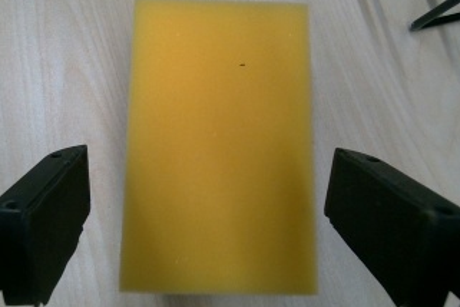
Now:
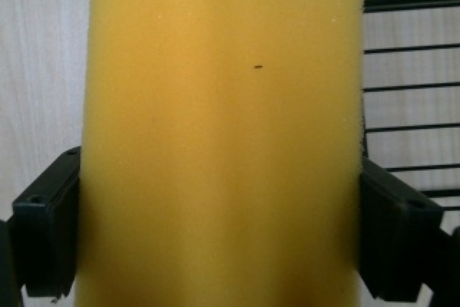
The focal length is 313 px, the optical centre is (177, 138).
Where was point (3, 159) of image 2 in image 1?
[64, 42]
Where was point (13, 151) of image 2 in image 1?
[74, 31]
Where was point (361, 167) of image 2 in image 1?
on the gripper
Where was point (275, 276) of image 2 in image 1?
out of view
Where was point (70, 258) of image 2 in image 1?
on the gripper
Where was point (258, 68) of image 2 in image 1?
moved
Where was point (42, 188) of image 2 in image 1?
on the gripper
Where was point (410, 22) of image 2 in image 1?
out of view
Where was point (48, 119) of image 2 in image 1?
out of view
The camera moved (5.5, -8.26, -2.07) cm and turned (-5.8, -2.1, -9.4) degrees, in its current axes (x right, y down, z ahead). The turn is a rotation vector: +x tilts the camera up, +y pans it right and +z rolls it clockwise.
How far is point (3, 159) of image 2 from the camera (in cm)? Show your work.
In image 1: (64, 42)
Lens distortion: small
Corrected for the turn = (64, 42) rotated by (5.8, 2.1, 9.4) degrees = (93, -9)
Disparity in y = -9 − 159 = -168 px
Pixels from centre = -9 − 138 = -147 px
Depth = (focal length × move down − pixels from centre × move ahead) / disparity = (313 × (-8.26) − (-147) × (-2.07)) / (-168) = (-2585.38 − 304.29) / (-168) = -2889.67 / (-168) = 17.2 cm
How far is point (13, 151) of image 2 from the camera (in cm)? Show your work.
In image 1: (74, 31)
Lens distortion: small
Corrected for the turn = (74, 31) rotated by (5.8, 2.1, 9.4) degrees = (104, -20)
Disparity in y = -20 − 151 = -171 px
Pixels from centre = -20 − 138 = -158 px
Depth = (focal length × move down − pixels from centre × move ahead) / disparity = (313 × (-8.26) − (-158) × (-2.07)) / (-171) = (-2585.38 − 327.06) / (-171) = -2912.44 / (-171) = 17.0 cm
